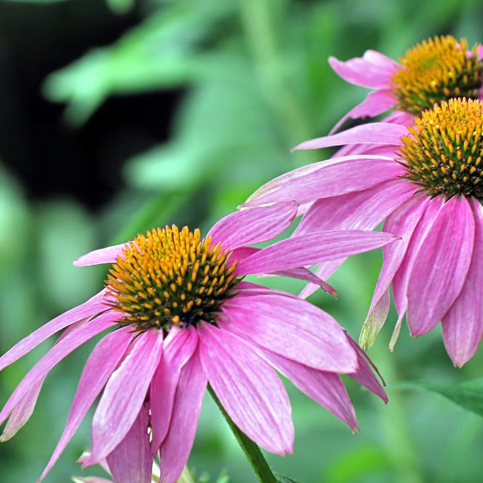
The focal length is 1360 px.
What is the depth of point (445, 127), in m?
0.351
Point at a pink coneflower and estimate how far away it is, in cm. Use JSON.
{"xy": [441, 81], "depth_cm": 39.9}
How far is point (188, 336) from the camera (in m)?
0.315
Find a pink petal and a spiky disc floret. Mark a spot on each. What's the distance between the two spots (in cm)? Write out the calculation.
Pink petal: pixel (473, 295), depth ~ 31.3 cm
Spiky disc floret: pixel (170, 278), depth ~ 33.4 cm
Offset across the image ~ 7.2 cm
Depth offset = 33.4 - 31.3 = 2.1 cm
Total distance = sqrt(offset across the image**2 + depth offset**2) = sqrt(7.2**2 + 2.1**2) = 7.5 cm
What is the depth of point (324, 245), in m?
0.314
